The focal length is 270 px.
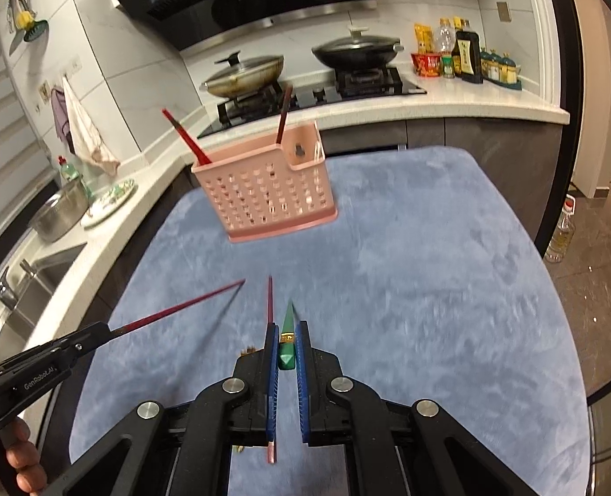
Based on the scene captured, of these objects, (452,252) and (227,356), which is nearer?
(227,356)

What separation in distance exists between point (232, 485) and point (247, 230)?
362 millimetres

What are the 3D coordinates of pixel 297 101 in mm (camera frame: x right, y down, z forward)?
(-20, -494, 836)

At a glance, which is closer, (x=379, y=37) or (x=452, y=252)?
(x=452, y=252)

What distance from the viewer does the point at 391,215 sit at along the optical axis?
407 mm

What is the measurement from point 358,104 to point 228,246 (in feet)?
1.81

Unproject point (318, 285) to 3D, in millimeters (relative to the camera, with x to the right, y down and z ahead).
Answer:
(17, 47, 346)

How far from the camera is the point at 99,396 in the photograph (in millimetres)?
281

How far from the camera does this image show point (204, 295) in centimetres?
37.9

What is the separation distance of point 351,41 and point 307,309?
87.3cm

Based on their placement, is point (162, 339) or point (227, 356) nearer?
point (227, 356)

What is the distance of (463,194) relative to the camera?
405 mm

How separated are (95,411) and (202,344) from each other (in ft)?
0.72

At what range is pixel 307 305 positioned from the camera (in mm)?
328

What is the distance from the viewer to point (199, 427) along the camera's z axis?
5.4 centimetres

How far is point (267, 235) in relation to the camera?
439 mm

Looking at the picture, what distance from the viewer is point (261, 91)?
35.66 inches
